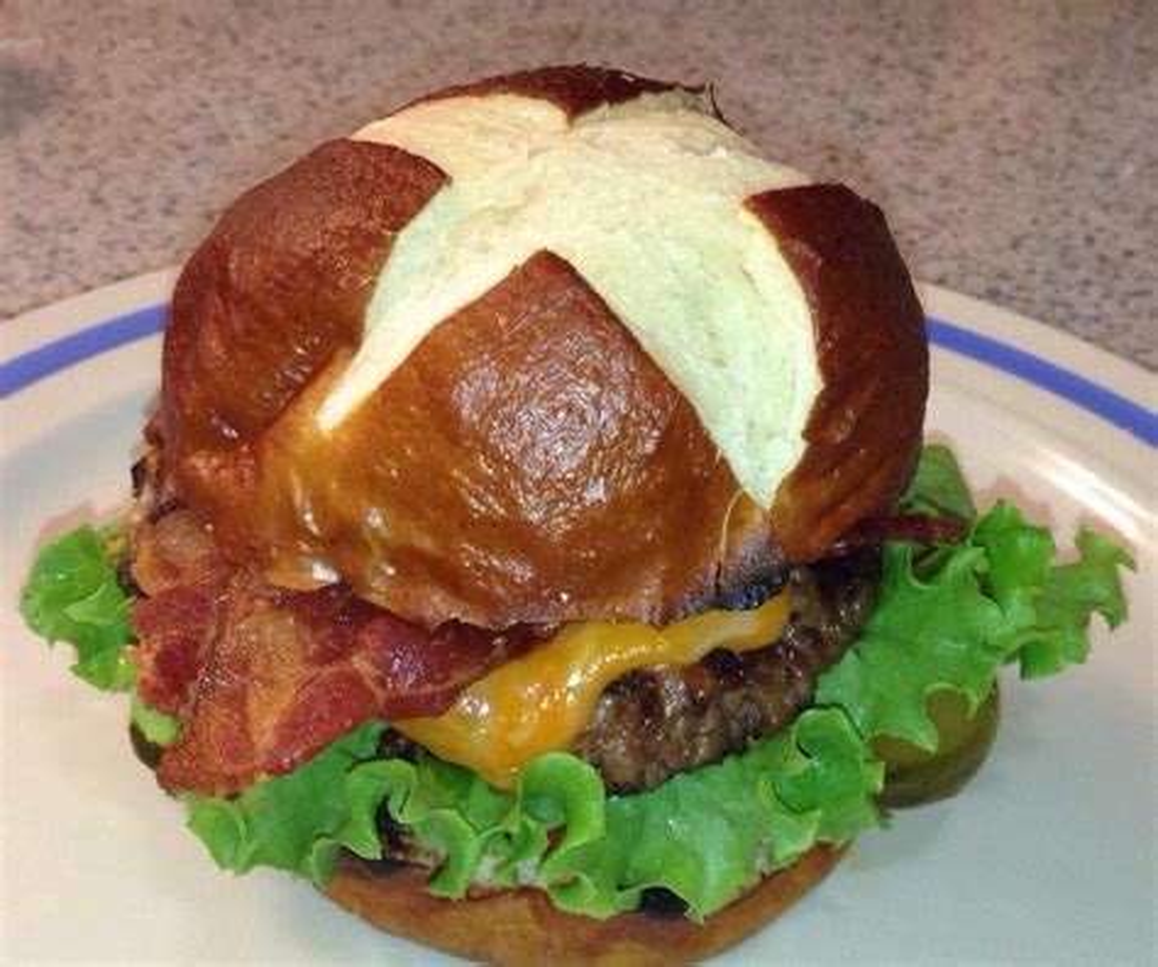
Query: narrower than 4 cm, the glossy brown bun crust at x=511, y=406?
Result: No.
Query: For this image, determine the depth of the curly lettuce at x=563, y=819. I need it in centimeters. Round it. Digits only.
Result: 36
